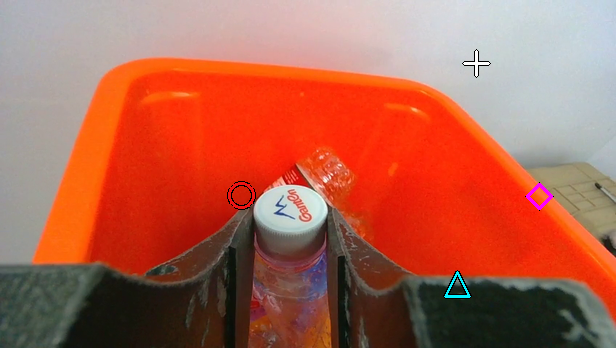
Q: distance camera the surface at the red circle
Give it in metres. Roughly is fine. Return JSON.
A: {"answer_m": 0.34}
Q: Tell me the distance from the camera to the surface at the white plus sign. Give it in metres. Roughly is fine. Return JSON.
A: {"answer_m": 0.39}
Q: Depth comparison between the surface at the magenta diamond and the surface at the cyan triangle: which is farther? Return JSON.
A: {"answer": "surface at the magenta diamond"}
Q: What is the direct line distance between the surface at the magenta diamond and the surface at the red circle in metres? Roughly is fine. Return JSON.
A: {"answer_m": 0.27}
